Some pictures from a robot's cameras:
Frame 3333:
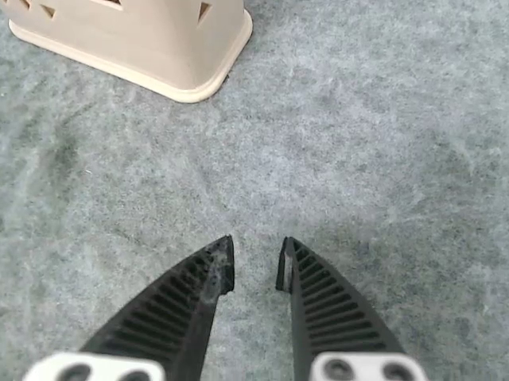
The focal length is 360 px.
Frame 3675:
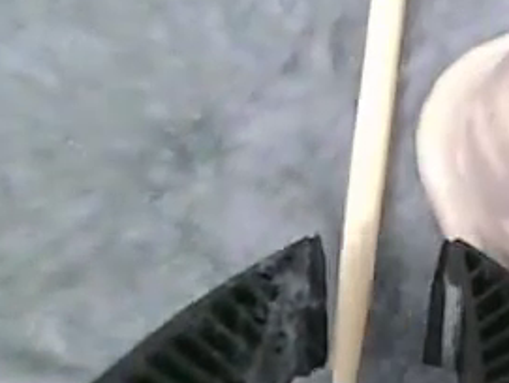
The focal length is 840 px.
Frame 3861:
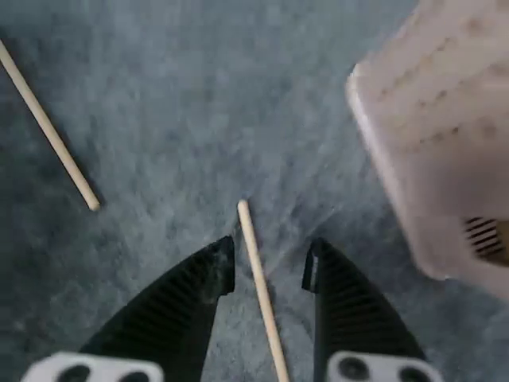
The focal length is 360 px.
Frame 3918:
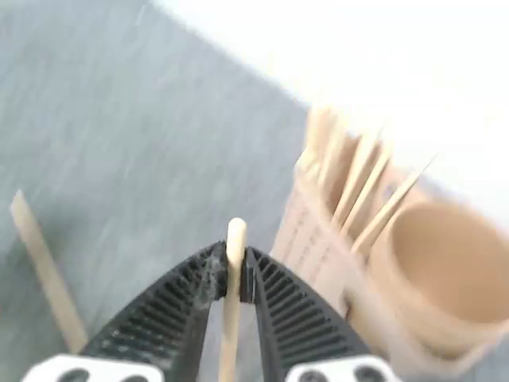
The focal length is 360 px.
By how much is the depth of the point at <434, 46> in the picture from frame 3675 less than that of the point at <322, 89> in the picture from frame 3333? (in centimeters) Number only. 3.7
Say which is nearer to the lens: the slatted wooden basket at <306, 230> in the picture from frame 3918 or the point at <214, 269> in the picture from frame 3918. point at <214, 269> in the picture from frame 3918
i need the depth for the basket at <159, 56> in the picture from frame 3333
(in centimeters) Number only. 17.1
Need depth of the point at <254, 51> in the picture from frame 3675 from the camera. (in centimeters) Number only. 15.3
